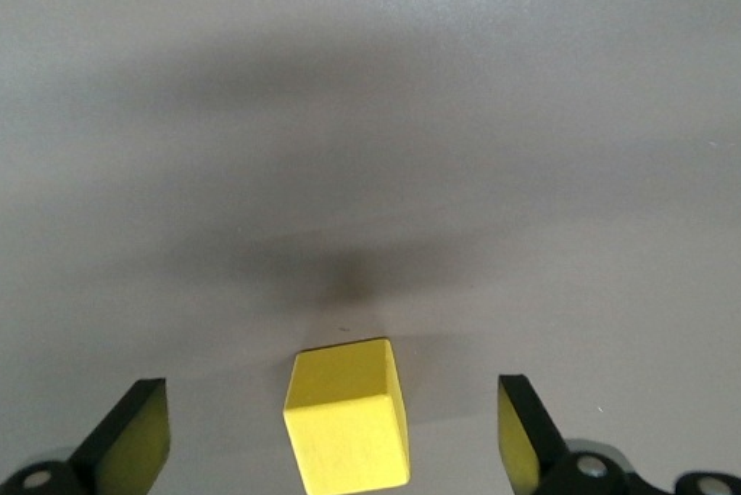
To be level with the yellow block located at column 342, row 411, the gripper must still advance 0.078 m.
